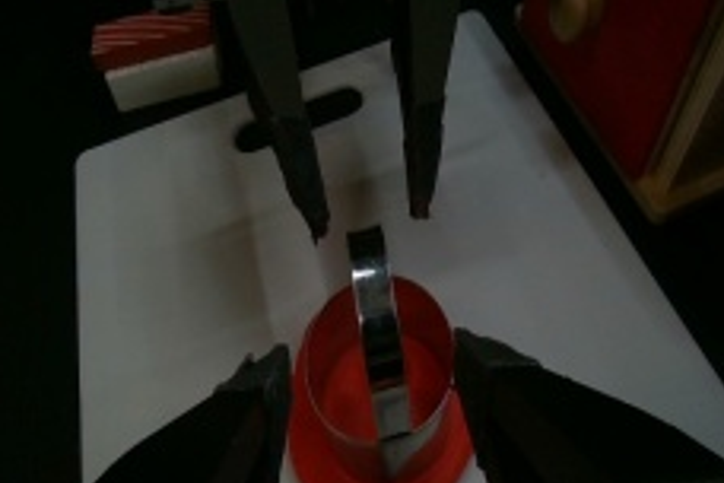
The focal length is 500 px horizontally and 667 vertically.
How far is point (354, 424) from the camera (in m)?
0.209
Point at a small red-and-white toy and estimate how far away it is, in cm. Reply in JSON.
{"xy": [157, 39], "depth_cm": 29.6}
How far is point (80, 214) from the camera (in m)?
0.279
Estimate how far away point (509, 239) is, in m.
0.254
